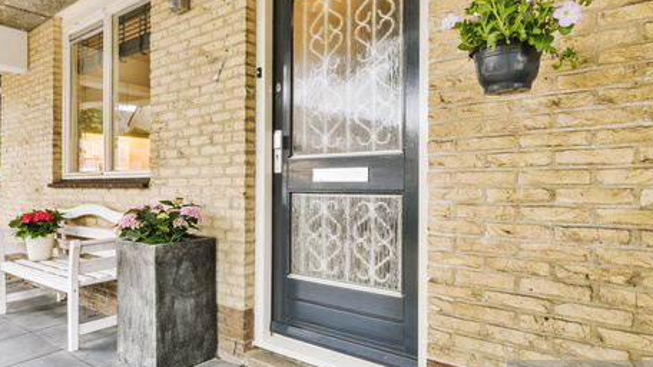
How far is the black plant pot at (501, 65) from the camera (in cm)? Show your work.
Endpoints: (469, 56), (541, 56)
Real size ≈ 25.8 cm
Size in pixels = 541 - 469 = 72 px
Focal length ≈ 440 px
Depth = focal length * real size / size in pixels = 440 * 25.8 / 72 = 157.7 cm
